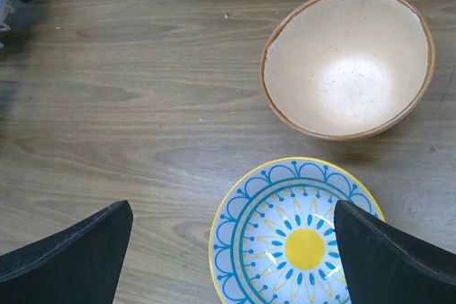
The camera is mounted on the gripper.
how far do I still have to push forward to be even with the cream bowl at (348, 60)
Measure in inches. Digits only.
6.7
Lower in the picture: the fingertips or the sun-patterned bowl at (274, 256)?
the sun-patterned bowl at (274, 256)
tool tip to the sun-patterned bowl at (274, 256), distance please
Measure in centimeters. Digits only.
14.5
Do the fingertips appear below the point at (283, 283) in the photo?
no
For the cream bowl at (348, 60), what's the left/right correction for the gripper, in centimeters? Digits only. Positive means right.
+9.2
